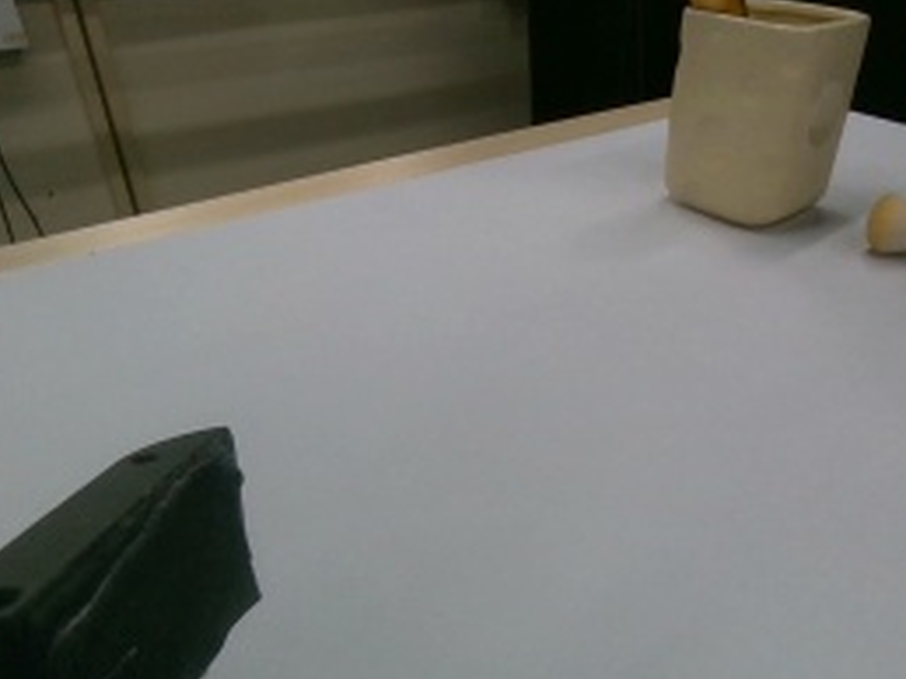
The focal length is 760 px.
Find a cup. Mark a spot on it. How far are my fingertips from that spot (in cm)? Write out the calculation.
Where the fingertips would meet: at (591, 450), depth ≈ 11.2 cm
Cup: at (771, 64), depth ≈ 38.3 cm
Forward = object depth - fingertip depth = 38.3 - 11.2 = 27.1 cm
Right of the fingertips ≈ 11.8 cm
Down from the fingertips ≈ -18.0 cm
Total distance = √(forward² + right² + down²) = √(27.1² + 11.8² + (-18.0)²) = 34.6 cm
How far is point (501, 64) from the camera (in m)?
1.827
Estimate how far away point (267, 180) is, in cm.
158.1
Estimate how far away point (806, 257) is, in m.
0.411
